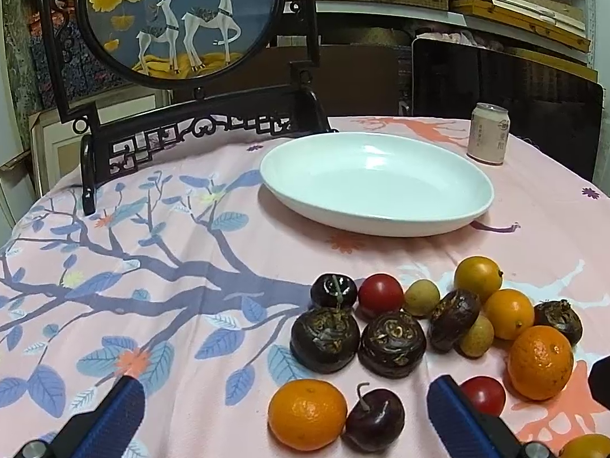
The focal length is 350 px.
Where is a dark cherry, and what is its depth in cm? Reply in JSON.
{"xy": [373, 420], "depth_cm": 15.1}
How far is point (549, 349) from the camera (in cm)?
15.4
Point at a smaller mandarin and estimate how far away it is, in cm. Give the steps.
Pixel: (308, 415)
Endpoints: (267, 416), (347, 416)
Span in pixels = 347 - 267 = 80 px
Actual span: about 3.8 cm
Distance from the camera = focal length * actual span / span in pixels = 350 * 3.8 / 80 = 16.6 cm
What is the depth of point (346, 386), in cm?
19.1
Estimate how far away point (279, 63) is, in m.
1.06
